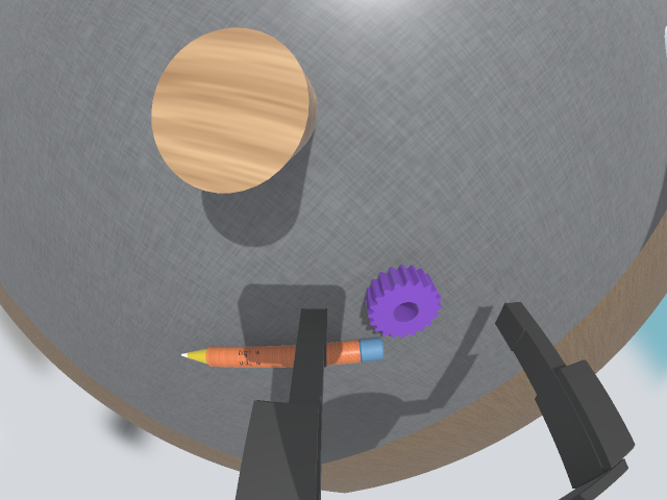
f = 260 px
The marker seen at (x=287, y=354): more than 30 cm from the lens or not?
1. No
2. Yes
1
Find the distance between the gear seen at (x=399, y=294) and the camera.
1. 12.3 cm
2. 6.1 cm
1
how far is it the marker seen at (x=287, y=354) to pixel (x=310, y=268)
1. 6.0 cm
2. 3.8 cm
1
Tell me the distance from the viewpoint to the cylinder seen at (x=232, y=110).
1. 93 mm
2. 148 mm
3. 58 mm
3
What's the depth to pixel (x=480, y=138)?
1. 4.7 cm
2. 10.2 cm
2
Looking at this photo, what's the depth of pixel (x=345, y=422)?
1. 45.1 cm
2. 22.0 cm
2
